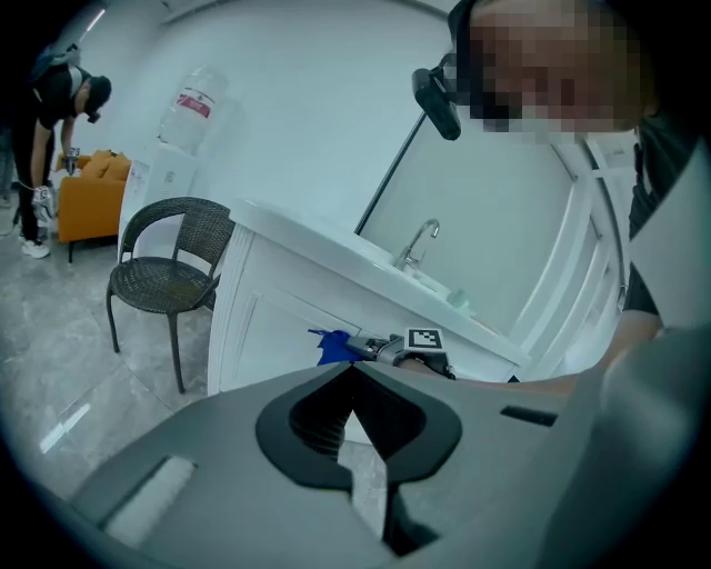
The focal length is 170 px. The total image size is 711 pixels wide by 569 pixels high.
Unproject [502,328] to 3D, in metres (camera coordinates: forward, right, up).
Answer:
(1.145, 1.275, -0.405)

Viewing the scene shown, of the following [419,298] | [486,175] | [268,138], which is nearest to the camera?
[419,298]

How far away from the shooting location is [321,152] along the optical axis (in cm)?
68.1

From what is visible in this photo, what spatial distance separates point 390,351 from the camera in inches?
9.65

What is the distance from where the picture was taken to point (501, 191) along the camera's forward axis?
2.828 ft

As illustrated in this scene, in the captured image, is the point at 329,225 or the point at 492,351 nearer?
the point at 492,351

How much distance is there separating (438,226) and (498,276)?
0.856 m

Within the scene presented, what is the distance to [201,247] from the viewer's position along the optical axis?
2.047 feet

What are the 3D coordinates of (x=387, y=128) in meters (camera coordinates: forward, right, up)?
(0.649, 0.158, 0.759)

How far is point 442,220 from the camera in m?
0.923

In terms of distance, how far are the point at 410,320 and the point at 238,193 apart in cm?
98.6

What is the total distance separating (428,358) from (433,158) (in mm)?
1114

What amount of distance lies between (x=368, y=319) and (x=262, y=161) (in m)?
0.909

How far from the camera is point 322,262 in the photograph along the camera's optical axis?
0.297 m

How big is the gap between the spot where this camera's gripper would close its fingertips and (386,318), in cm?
26.5

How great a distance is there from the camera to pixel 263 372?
1.371 feet

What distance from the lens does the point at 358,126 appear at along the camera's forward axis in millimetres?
645

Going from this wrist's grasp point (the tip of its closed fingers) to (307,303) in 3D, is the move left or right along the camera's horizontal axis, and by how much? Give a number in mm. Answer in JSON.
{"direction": "left", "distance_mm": 112}

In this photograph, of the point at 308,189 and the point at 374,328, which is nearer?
the point at 374,328

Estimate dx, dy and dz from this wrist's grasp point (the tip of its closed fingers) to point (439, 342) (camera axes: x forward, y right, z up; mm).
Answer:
(128, 124, -43)

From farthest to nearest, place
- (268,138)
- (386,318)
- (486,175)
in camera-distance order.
(486,175), (268,138), (386,318)

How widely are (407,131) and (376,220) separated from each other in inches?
19.91

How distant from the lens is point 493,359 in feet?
1.393

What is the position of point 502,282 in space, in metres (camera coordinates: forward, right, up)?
(1.036, 1.125, -0.009)

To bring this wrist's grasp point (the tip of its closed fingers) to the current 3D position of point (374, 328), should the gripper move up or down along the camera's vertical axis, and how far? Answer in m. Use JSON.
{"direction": "down", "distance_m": 0.054}

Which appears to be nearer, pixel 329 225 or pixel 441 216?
pixel 329 225

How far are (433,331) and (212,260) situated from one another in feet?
2.980
